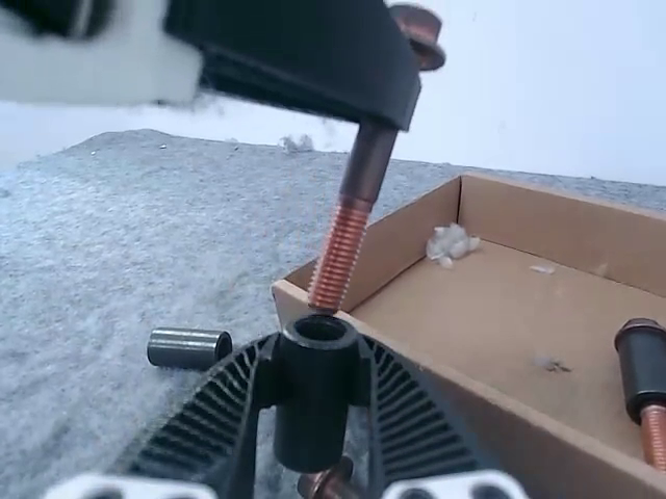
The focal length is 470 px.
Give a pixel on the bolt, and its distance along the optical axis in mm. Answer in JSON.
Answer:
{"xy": [349, 222], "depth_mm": 100}

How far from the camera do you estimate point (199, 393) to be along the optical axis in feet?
0.31

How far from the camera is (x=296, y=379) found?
10.9 cm

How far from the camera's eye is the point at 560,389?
0.594 feet

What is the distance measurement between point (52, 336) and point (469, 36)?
341mm

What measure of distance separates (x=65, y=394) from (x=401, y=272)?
0.17 metres

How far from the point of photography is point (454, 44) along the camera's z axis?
366 mm

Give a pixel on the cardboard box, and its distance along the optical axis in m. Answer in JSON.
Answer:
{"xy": [520, 208], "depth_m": 0.254}

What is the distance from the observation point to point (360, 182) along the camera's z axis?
0.319 feet

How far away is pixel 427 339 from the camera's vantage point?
8.29 inches

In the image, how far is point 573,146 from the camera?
352 millimetres

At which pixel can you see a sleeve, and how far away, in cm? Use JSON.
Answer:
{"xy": [314, 406], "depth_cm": 11.0}

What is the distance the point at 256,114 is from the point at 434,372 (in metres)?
0.40

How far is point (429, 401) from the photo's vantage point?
93 millimetres

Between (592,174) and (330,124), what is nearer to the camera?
(592,174)

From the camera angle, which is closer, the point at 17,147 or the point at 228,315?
the point at 228,315

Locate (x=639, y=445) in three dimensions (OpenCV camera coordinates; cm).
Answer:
(10.6, 6.8, 15.9)

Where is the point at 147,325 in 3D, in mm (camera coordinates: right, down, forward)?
(-90, 41, 238)

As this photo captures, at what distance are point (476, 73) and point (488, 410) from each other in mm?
303

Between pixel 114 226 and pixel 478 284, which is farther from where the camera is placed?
pixel 114 226
